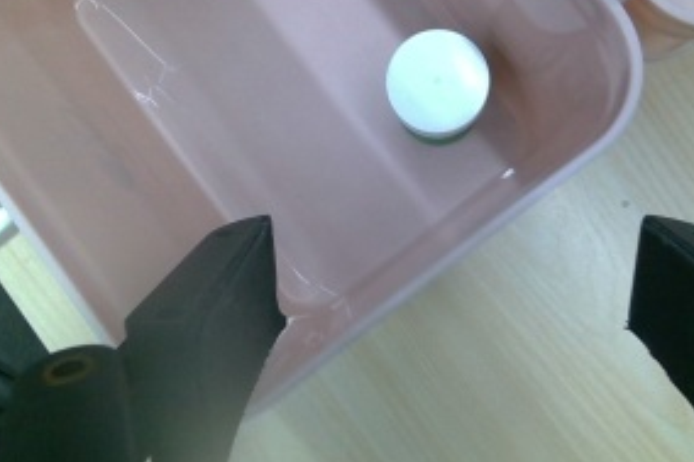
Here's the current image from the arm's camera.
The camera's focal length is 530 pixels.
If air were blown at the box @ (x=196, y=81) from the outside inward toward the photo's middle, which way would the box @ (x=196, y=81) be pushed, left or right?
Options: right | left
right

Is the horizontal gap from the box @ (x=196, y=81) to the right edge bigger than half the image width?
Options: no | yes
yes

